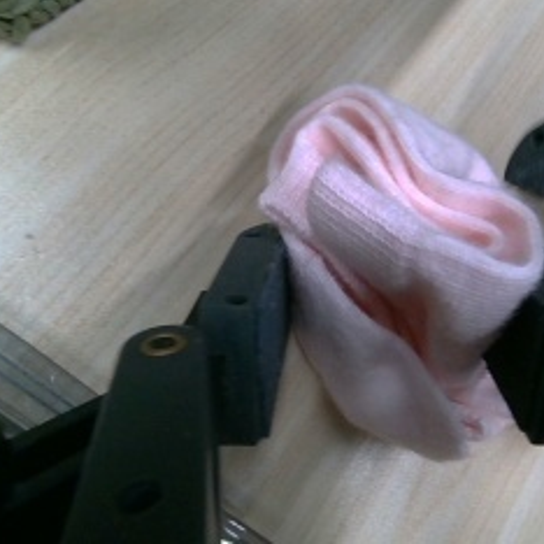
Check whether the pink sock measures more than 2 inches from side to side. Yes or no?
No.
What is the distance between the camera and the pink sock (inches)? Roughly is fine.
3
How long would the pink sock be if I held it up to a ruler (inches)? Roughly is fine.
2
